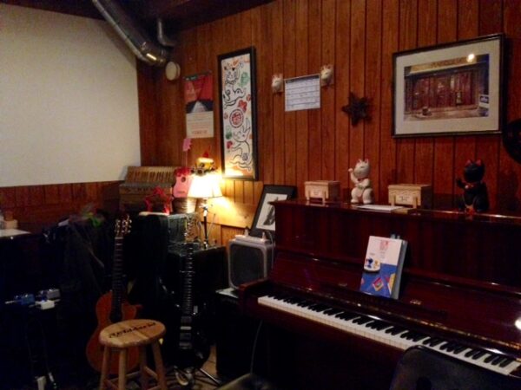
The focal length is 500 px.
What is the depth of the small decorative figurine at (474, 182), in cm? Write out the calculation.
Endpoints: (469, 160), (475, 212)
Physical span ≈ 23.5 cm
Apparent span = √((475 - 469)² + (212 - 160)²) = 52 px
Depth = focal length × physical span / apparent span = 500 × 23.5 / 52 = 226.0 cm
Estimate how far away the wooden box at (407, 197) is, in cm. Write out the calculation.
Endpoints: (388, 195), (432, 195)
Physical span ≈ 20.9 cm
Apparent span = 432 - 388 = 44 px
Depth = focal length × physical span / apparent span = 500 × 20.9 / 44 = 237.5 cm
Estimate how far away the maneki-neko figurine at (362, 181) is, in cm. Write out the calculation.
Endpoints: (359, 159), (362, 204)
Physical span ≈ 23.4 cm
Apparent span = √((362 - 359)² + (204 - 159)²) = 45 px
Depth = focal length × physical span / apparent span = 500 × 23.4 / 45 = 260.0 cm
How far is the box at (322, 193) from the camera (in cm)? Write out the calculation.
Endpoints: (304, 192), (340, 191)
Physical span ≈ 19.5 cm
Apparent span = √((340 - 304)² + (192 - 191)²) = 36 px
Depth = focal length × physical span / apparent span = 500 × 19.5 / 36 = 270.8 cm
